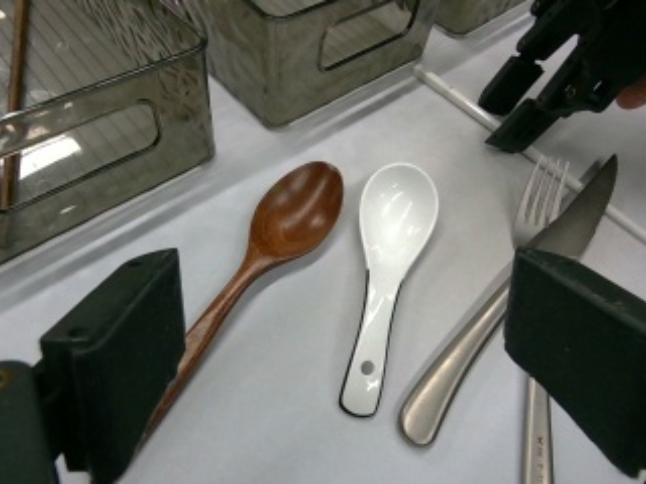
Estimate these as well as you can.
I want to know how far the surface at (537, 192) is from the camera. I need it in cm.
27.1 cm
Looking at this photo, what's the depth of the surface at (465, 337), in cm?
21.8 cm
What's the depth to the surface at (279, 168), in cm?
26.6 cm
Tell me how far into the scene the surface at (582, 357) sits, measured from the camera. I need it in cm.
7.7 cm
